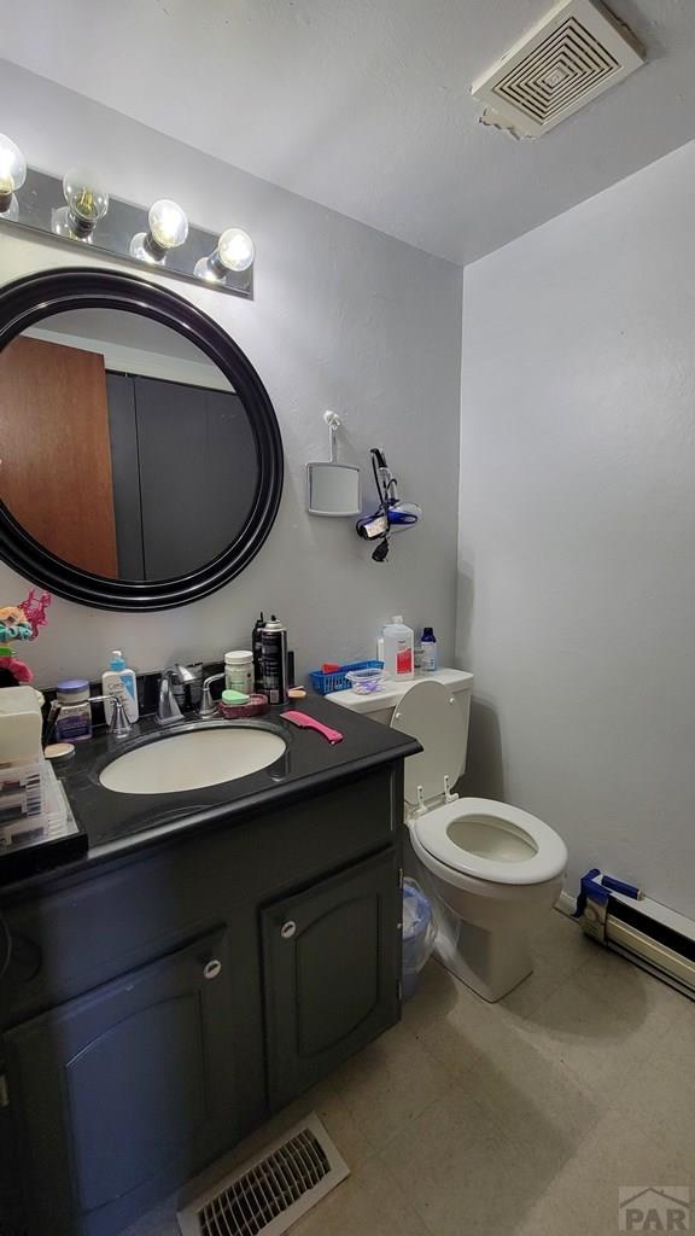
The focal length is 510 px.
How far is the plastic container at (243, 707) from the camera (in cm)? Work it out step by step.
Edges: (218, 703), (269, 707)
Physical size ~ 12.8 cm
Apparent size = sqrt((269 - 218)**2 + (707 - 703)**2) = 51 px
Depth = focal length * physical size / apparent size = 510 * 12.8 / 51 = 128.0 cm
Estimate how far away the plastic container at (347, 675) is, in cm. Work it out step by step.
Edges: (309, 686), (382, 665)
Physical size ~ 23.0 cm
Apparent size = sqrt((382 - 309)**2 + (686 - 665)**2) = 76 px
Depth = focal length * physical size / apparent size = 510 * 23.0 / 76 = 154.3 cm
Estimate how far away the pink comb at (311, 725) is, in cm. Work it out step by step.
Edges: (283, 711), (342, 741)
Physical size ~ 15.4 cm
Apparent size = sqrt((342 - 283)**2 + (741 - 711)**2) = 66 px
Depth = focal length * physical size / apparent size = 510 * 15.4 / 66 = 119.0 cm
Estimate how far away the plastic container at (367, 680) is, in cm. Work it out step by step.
Edges: (346, 678), (384, 678)
Physical size ~ 11.6 cm
Apparent size = 384 - 346 = 38 px
Depth = focal length * physical size / apparent size = 510 * 11.6 / 38 = 155.7 cm
